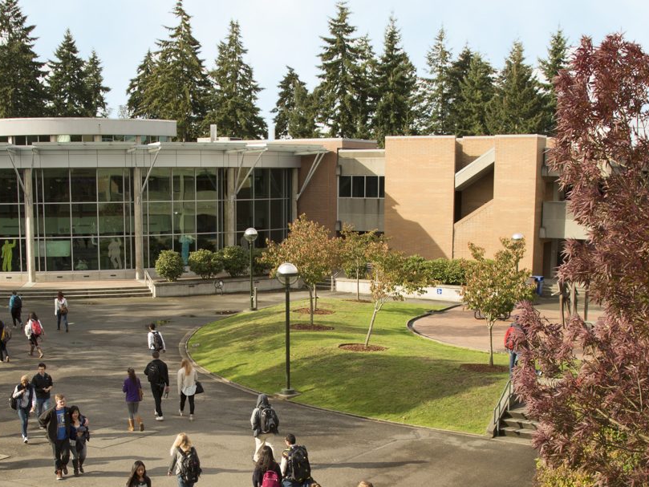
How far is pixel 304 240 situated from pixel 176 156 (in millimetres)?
13146

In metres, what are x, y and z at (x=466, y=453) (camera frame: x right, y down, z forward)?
(2.67, 3.97, 16.87)

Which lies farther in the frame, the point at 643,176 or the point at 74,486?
the point at 74,486

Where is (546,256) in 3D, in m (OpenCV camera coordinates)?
(10.84, 0.63, 43.91)

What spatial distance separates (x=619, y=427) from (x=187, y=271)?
37541 millimetres

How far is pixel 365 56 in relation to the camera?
78.2 m

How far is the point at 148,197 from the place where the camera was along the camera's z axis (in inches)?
1743

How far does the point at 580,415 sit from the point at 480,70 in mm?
74188

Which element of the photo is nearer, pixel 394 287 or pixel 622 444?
pixel 622 444

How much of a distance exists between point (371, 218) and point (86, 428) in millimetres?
33265

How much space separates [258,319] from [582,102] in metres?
24.2

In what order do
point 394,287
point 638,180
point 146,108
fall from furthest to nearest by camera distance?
point 146,108
point 394,287
point 638,180

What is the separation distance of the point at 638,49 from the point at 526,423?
38.5 feet

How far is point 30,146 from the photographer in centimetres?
4098

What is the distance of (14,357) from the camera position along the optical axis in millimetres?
25756

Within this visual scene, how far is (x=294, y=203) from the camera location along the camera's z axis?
50071 mm

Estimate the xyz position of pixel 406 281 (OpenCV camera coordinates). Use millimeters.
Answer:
(2584, 1199, 28300)

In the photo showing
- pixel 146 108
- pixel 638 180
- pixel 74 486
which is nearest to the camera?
pixel 638 180

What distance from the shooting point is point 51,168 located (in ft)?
139

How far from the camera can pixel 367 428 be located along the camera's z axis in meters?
18.7

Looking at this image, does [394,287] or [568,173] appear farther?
[394,287]

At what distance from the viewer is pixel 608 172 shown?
844 centimetres

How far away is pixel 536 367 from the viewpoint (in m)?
9.26
